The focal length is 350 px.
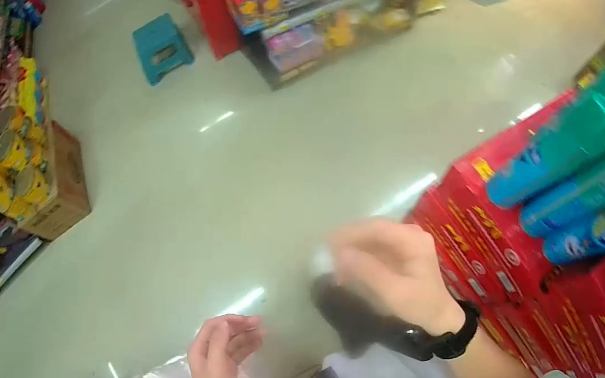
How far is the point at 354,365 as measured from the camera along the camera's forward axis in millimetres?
486

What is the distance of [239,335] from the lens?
0.382 m

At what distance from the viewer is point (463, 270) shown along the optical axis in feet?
2.188

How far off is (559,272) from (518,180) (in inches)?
7.47

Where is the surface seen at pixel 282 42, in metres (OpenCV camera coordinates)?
(-0.109, -0.639, 1.432)

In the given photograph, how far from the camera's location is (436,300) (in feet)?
0.835

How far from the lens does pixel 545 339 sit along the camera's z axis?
510 millimetres

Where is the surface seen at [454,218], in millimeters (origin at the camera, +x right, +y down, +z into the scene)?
(281, 52, 602)

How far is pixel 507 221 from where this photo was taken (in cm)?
49.4

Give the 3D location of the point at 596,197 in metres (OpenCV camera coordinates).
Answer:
(0.355, 0.002, 0.312)

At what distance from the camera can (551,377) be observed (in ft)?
0.893

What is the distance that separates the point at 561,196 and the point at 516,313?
0.316 m

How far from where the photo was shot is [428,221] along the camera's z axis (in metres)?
0.706

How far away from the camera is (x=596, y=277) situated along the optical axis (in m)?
0.343
